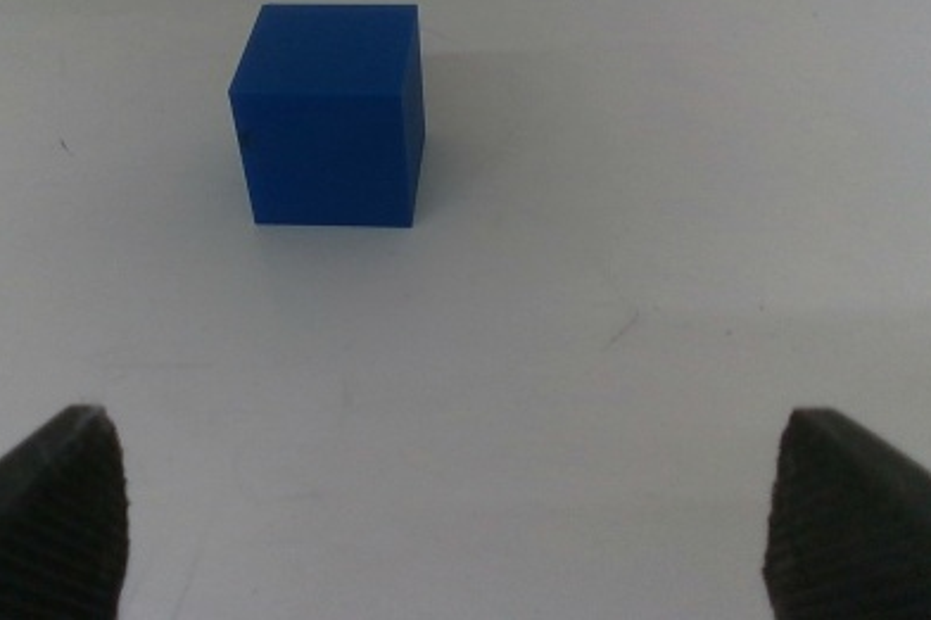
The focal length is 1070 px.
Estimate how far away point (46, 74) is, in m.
0.42
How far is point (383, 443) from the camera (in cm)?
27.0
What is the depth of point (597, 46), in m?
0.41
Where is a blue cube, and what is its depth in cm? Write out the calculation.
Position in the image: (326, 115)
Opposite edges: (326, 5), (326, 224)
Size in pixels = 224 - 5 = 219 px
Physical size: about 6.9 cm
Distance = focal length * physical size / size in pixels = 1070 * 6.9 / 219 = 33.7 cm
